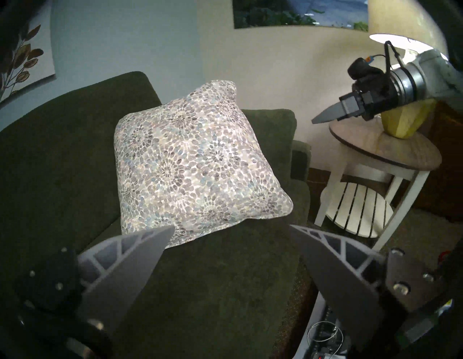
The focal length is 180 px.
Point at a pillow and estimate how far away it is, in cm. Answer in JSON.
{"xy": [195, 172], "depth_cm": 37.0}
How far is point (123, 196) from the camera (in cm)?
40.3
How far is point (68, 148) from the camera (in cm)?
43.9
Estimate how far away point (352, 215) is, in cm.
100.1
